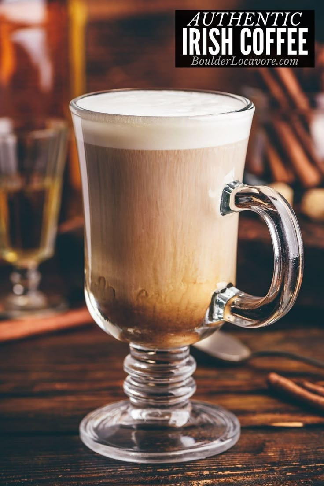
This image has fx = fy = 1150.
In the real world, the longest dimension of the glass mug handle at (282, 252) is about 5.4 centimeters.
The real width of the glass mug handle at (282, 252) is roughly 3.5 centimeters.
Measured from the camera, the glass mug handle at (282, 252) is 44.4 centimeters away.
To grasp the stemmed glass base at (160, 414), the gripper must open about 6.4 centimeters.
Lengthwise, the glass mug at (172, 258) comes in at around 14.5 centimeters.
